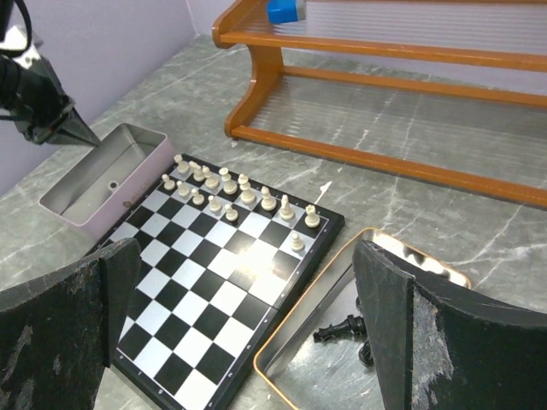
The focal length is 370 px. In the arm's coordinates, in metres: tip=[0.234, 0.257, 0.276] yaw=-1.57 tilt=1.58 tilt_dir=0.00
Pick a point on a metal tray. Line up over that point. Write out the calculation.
Metal tray: pixel (317, 375)
Spot straight below the gripper: (313, 403)
Error right in the picture ≈ 0.006 m
Error up in the picture ≈ 0.024 m
Picture right, in the arm's axes = (cos(yaw), sin(yaw)) = (cos(-1.57), sin(-1.57)) = (0.001, -1.000)
Picture up, in the arm's axes = (-sin(yaw), cos(yaw)) = (1.000, 0.001)
Move = error right * picture right + error up * picture up = 0.006 * (0.001, -1.000) + 0.024 * (1.000, 0.001) = (0.024, -0.006) m
Target = tip + move = (0.234, 0.257) + (0.024, -0.006) = (0.258, 0.251) m
Length of the move = sqrt(0.024^2 + (-0.006)^2) = 0.025 m
Already lined up (within 0.02 m)? 0.025 >= 0.02, so no
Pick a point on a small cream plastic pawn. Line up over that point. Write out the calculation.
Small cream plastic pawn: pixel (168, 181)
Spot straight below the gripper: (313, 403)
Error right in the picture ≈ -0.185 m
Error up in the picture ≈ 0.295 m
Picture right, in the arm's axes = (cos(yaw), sin(yaw)) = (cos(-1.57), sin(-1.57)) = (0.001, -1.000)
Picture up, in the arm's axes = (-sin(yaw), cos(yaw)) = (1.000, 0.001)
Move = error right * picture right + error up * picture up = -0.185 * (0.001, -1.000) + 0.295 * (1.000, 0.001) = (0.295, 0.185) m
Target = tip + move = (0.234, 0.257) + (0.295, 0.185) = (0.529, 0.442) m
Length of the move = sqrt(0.295^2 + 0.185^2) = 0.348 m
Already lined up (within 0.02 m)? 0.348 >= 0.02, so no
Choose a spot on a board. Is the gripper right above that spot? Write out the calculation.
Board: pixel (226, 275)
Spot straight below the gripper: (313, 403)
Error right in the picture ≈ -0.088 m
Error up in the picture ≈ 0.135 m
Picture right, in the arm's axes = (cos(yaw), sin(yaw)) = (cos(-1.57), sin(-1.57)) = (0.001, -1.000)
Picture up, in the arm's axes = (-sin(yaw), cos(yaw)) = (1.000, 0.001)
Move = error right * picture right + error up * picture up = -0.088 * (0.001, -1.000) + 0.135 * (1.000, 0.001) = (0.135, 0.088) m
Target = tip + move = (0.234, 0.257) + (0.135, 0.088) = (0.369, 0.345) m
Length of the move = sqrt(0.135^2 + 0.088^2) = 0.161 m
Lined up (within 0.02 m)? 0.161 >= 0.02, so no
